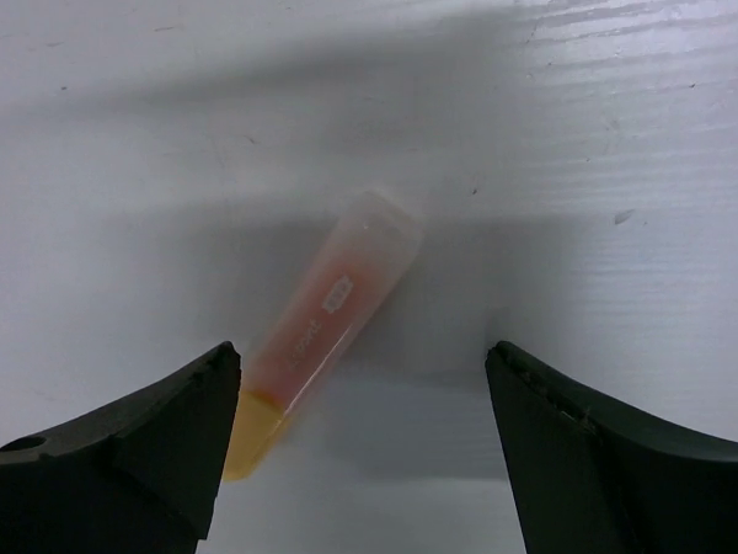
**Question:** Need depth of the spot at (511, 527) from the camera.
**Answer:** ~16.8cm.

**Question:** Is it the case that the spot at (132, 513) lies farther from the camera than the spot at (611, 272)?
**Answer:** No.

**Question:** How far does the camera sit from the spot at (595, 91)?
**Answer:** ~11.2cm.

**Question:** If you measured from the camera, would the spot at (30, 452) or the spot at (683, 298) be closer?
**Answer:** The spot at (30, 452).

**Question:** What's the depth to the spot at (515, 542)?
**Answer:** ~17.0cm.

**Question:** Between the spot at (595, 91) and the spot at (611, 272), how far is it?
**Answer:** ~4.6cm.

